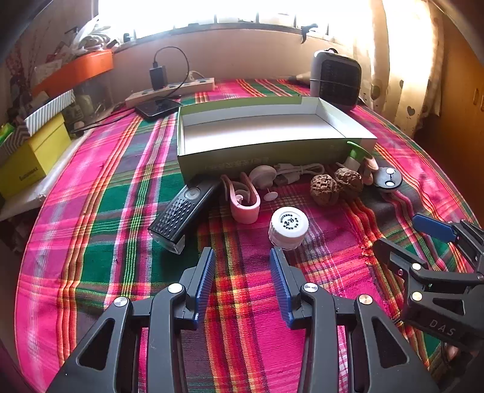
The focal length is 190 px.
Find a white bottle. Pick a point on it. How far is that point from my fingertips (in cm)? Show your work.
Where the fingertips would meet: at (241, 254), depth ~ 13.1 cm
White bottle: at (289, 227), depth ~ 12.3 cm
Forward = object depth - fingertip depth = 12.3 - 13.1 = -0.8 cm
Right of the fingertips ~ 3.2 cm
Down from the fingertips ~ -2.0 cm
Distance = sqrt(forward**2 + right**2 + down**2) = sqrt((-0.8)**2 + 3.2**2 + (-2.0)**2) = 3.9 cm
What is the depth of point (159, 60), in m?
0.437
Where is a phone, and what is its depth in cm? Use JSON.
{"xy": [159, 107], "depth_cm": 32.5}
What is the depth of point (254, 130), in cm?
24.7
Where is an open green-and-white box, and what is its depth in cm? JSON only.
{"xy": [266, 151], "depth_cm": 16.7}
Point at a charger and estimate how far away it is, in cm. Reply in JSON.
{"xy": [158, 77], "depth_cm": 38.1}
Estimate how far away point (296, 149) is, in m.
0.172
